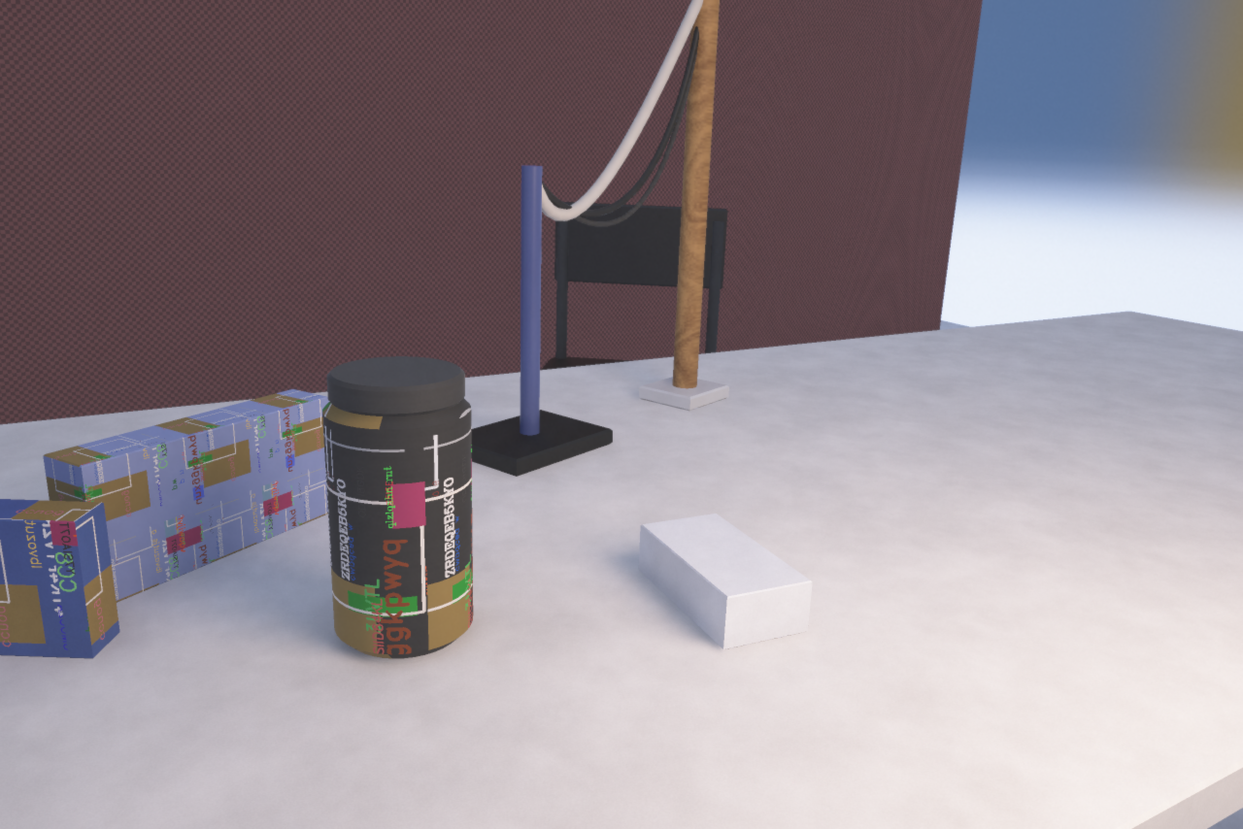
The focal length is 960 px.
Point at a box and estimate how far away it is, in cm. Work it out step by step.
Location: (199, 484)
Edges: (180, 418), (217, 559)
Span in pixels = √((217 − 180)² + (559 − 418)²) = 146 px
Real span ≈ 9.2 cm
Depth = focal length × real span / span in pixels = 960 × 9.2 / 146 = 60.5 cm
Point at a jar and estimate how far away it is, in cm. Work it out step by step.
Location: (399, 504)
Edges: (394, 356), (404, 657)
Span in pixels = √((404 − 394)² + (657 − 356)²) = 301 px
Real span ≈ 15.7 cm
Depth = focal length × real span / span in pixels = 960 × 15.7 / 301 = 50.1 cm
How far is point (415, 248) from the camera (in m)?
3.211
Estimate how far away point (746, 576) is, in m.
0.539
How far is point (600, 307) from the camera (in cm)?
377.1
